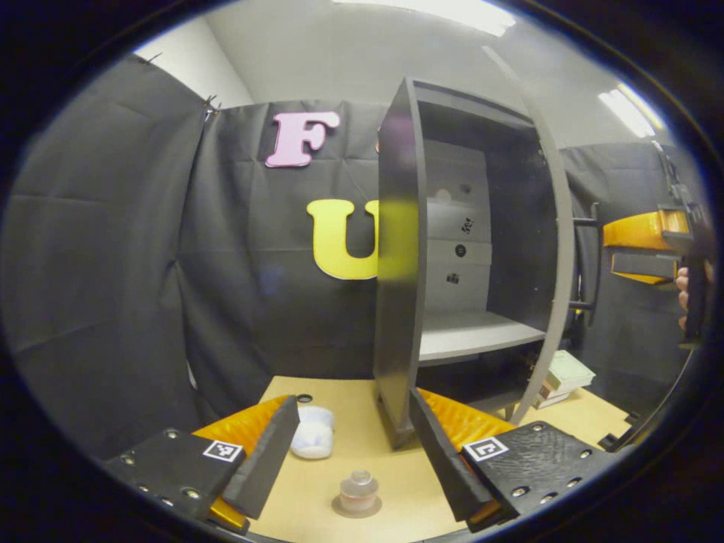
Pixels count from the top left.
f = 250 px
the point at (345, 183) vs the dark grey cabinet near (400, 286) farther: The point at (345, 183).
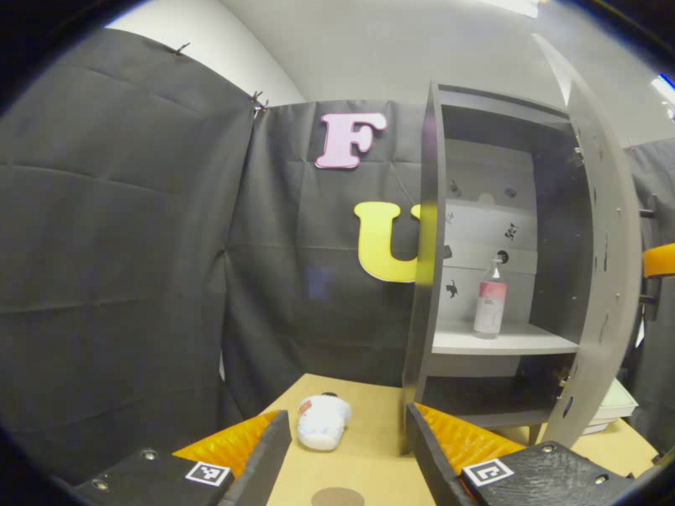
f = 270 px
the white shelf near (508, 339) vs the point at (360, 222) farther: The point at (360, 222).
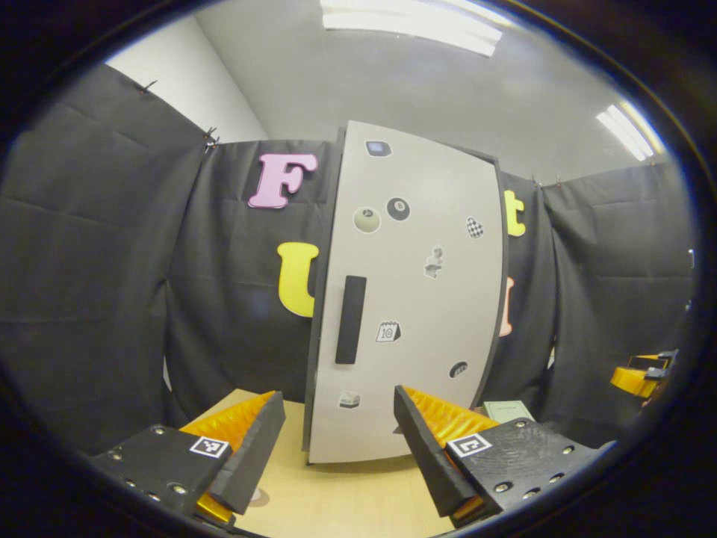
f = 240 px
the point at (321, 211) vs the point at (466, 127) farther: The point at (466, 127).
